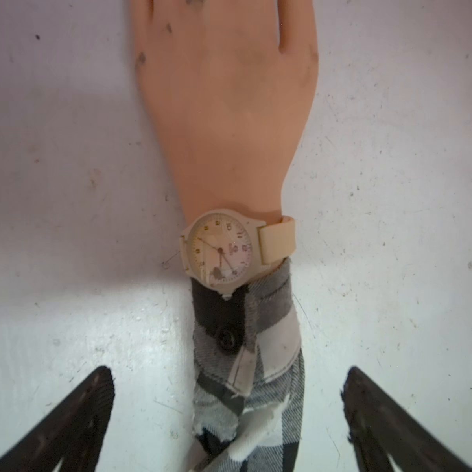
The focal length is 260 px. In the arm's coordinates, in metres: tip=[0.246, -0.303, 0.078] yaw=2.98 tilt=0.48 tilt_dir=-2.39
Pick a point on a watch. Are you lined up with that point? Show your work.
Watch: at (219, 251)
Spot straight below the gripper: (206, 349)
Error right in the image ~ 0.004 m
Error up in the image ~ 0.042 m
Image right, in the arm's axes = (cos(yaw), sin(yaw)) = (cos(2.98), sin(2.98)) = (-0.987, 0.161)
Image up, in the arm's axes = (-sin(yaw), cos(yaw)) = (-0.161, -0.987)
Move = error right * image right + error up * image up = 0.004 * (-0.987, 0.161) + 0.042 * (-0.161, -0.987) = (-0.011, -0.041) m
Goal = tip + move = (0.246, -0.303) + (-0.011, -0.041) = (0.235, -0.344) m
Distance to move = sqrt((-0.011)**2 + (-0.041)**2) = 0.042 m
Lined up (within 0.02 m)? 0.042 >= 0.02, so no
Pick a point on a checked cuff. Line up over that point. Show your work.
Checked cuff: at (254, 322)
Spot straight below the gripper: (206, 349)
Error right in the image ~ 0.019 m
Error up in the image ~ 0.013 m
Image right, in the arm's axes = (cos(yaw), sin(yaw)) = (cos(2.98), sin(2.98)) = (-0.987, 0.161)
Image up, in the arm's axes = (-sin(yaw), cos(yaw)) = (-0.161, -0.987)
Move = error right * image right + error up * image up = 0.019 * (-0.987, 0.161) + 0.013 * (-0.161, -0.987) = (-0.021, -0.010) m
Goal = tip + move = (0.246, -0.303) + (-0.021, -0.010) = (0.225, -0.313) m
Distance to move = sqrt((-0.021)**2 + (-0.010)**2) = 0.023 m
Already lined up (within 0.02 m)? 0.023 >= 0.02, so no
